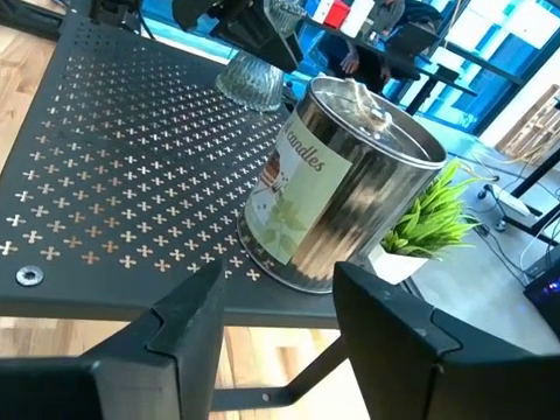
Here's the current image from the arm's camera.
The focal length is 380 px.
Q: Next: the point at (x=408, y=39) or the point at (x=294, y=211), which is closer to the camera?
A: the point at (x=294, y=211)
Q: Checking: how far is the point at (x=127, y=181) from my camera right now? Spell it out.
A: two hundred nine millimetres
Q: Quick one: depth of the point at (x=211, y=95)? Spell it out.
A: three hundred forty-five millimetres
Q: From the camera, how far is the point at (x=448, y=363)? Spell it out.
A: fifty-nine millimetres
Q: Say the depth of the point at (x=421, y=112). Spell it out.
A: four thousand thirty-nine millimetres
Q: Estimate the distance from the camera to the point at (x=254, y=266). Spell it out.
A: two hundred five millimetres
